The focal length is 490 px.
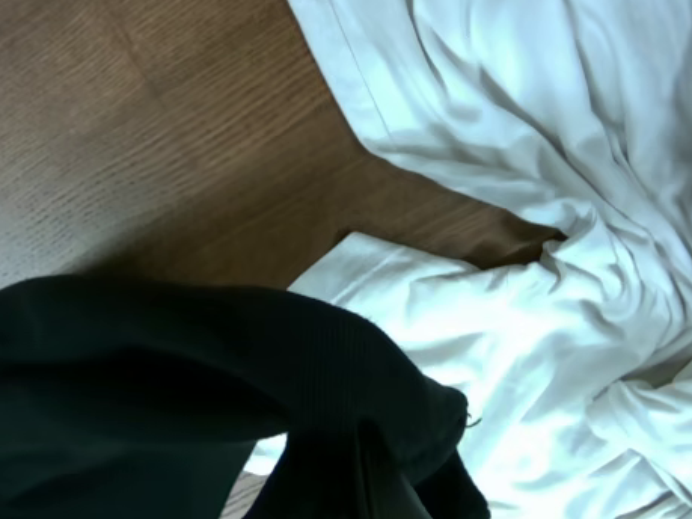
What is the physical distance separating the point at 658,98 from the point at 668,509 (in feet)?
0.703

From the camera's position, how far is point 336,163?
0.238 metres

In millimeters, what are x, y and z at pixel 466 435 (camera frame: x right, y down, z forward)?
(64, 94, 262)

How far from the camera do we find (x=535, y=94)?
0.214m

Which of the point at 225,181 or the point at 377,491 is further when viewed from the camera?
the point at 225,181

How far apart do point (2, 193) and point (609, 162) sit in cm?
29.3

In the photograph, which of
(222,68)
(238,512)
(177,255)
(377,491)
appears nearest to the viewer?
(377,491)

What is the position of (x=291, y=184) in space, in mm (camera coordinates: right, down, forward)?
(-27, -37, 241)

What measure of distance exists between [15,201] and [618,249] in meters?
0.295

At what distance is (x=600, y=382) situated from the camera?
9.66 inches

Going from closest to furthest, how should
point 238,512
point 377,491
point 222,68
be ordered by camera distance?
point 377,491 < point 222,68 < point 238,512

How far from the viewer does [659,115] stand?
8.30 inches

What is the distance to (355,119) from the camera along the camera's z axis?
23.1 cm

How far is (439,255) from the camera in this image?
243 millimetres

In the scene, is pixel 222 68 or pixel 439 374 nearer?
pixel 222 68

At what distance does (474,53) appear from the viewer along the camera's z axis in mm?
216

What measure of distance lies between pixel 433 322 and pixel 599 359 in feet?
0.282

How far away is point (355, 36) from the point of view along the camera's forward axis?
8.72 inches

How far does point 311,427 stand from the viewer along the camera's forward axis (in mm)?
84

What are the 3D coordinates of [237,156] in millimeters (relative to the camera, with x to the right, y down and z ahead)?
(-53, -51, 238)

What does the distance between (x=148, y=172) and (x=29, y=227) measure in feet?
0.233

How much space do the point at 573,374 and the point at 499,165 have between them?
11.5 cm
